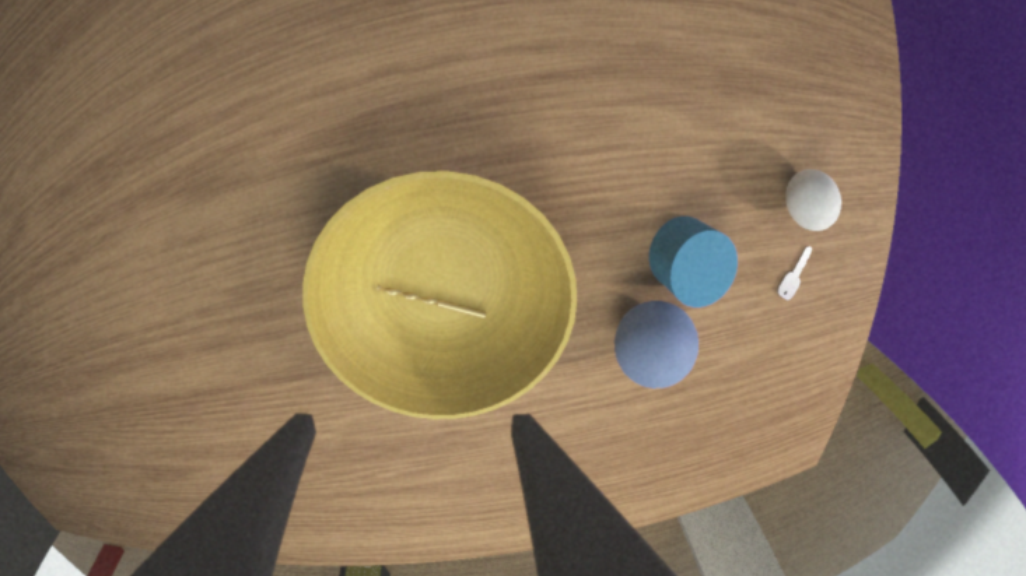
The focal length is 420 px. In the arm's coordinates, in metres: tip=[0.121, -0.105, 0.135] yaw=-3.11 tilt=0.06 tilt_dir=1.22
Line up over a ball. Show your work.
Ball: at (655, 344)
Where the gripper would land: (430, 263)
Gap right in the picture ≈ 0.130 m
Gap up in the picture ≈ -0.030 m
Picture right, in the arm's axes = (cos(yaw), sin(yaw)) = (cos(-3.11), sin(-3.11)) = (-1.000, -0.032)
Picture up, in the arm's axes = (-sin(yaw), cos(yaw)) = (0.032, -1.000)
Move = gap right × picture right + gap up × picture up = 0.130 × (-1.000, -0.032) + (-0.030) × (0.032, -1.000) = (-0.131, 0.026) m
Goal = tip + move = (0.121, -0.105) + (-0.131, 0.026) = (-0.010, -0.079) m
Distance to move = √((-0.131)² + 0.026²) = 0.134 m
Lined up already (within 0.02 m)? 0.134 ≥ 0.02, so no
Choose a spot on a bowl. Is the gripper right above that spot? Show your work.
Bowl: at (448, 264)
Where the gripper would land: (430, 263)
Gap right in the picture ≈ 0.010 m
Gap up in the picture ≈ -0.001 m
Picture right, in the arm's axes = (cos(yaw), sin(yaw)) = (cos(-3.11), sin(-3.11)) = (-1.000, -0.032)
Picture up, in the arm's axes = (-sin(yaw), cos(yaw)) = (0.032, -1.000)
Move = gap right × picture right + gap up × picture up = 0.010 × (-1.000, -0.032) + (-0.001) × (0.032, -1.000) = (-0.010, 0.001) m
Goal = tip + move = (0.121, -0.105) + (-0.010, 0.001) = (0.111, -0.104) m
Distance to move = √((-0.010)² + 0.001²) = 0.010 m
Lined up (within 0.02 m)? 0.010 < 0.02, so yes
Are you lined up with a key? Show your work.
Key: at (791, 277)
Where the gripper would land: (430, 263)
Gap right in the picture ≈ 0.276 m
Gap up in the picture ≈ 0.001 m
Picture right, in the arm's axes = (cos(yaw), sin(yaw)) = (cos(-3.11), sin(-3.11)) = (-1.000, -0.032)
Picture up, in the arm's axes = (-sin(yaw), cos(yaw)) = (0.032, -1.000)
Move = gap right × picture right + gap up × picture up = 0.276 × (-1.000, -0.032) + 0.001 × (0.032, -1.000) = (-0.276, -0.010) m
Goal = tip + move = (0.121, -0.105) + (-0.276, -0.010) = (-0.155, -0.115) m
Distance to move = √((-0.276)² + (-0.010)²) = 0.276 m
Lined up (within 0.02 m)? 0.276 ≥ 0.02, so no
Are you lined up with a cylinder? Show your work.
Cylinder: at (693, 260)
Where the gripper would land: (430, 263)
Gap right in the picture ≈ 0.154 m
Gap up in the picture ≈ 0.017 m
Picture right, in the arm's axes = (cos(yaw), sin(yaw)) = (cos(-3.11), sin(-3.11)) = (-1.000, -0.032)
Picture up, in the arm's axes = (-sin(yaw), cos(yaw)) = (0.032, -1.000)
Move = gap right × picture right + gap up × picture up = 0.154 × (-1.000, -0.032) + 0.017 × (0.032, -1.000) = (-0.153, -0.022) m
Goal = tip + move = (0.121, -0.105) + (-0.153, -0.022) = (-0.032, -0.127) m
Distance to move = √((-0.153)² + (-0.022)²) = 0.155 m
Lined up (within 0.02 m)? 0.155 ≥ 0.02, so no
